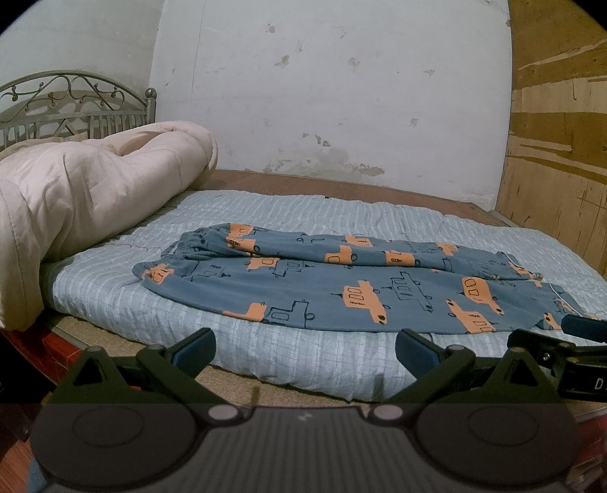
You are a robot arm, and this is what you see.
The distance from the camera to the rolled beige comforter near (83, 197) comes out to 341 millimeters.
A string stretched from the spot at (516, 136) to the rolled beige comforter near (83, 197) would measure 1814 millimeters.
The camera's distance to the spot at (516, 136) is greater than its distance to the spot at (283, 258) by 726 millimeters.
